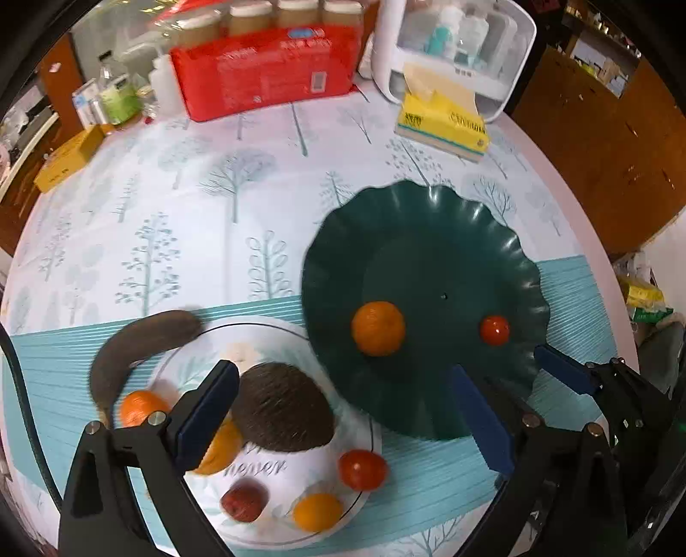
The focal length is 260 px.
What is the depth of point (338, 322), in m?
0.198
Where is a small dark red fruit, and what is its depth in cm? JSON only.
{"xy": [243, 504], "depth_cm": 12.8}
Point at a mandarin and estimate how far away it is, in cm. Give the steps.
Pixel: (378, 328)
Opposite edges: (350, 329), (405, 329)
Span in the image = 405 - 350 = 55 px
Actual span: about 3.8 cm
Depth = focal length * actual span / span in the image = 260 * 3.8 / 55 = 18.0 cm
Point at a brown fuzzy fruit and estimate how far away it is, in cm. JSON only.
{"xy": [283, 407], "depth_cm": 13.7}
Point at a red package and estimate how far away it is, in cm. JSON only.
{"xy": [266, 73], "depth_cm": 27.4}
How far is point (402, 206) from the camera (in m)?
0.247
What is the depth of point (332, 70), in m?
0.306
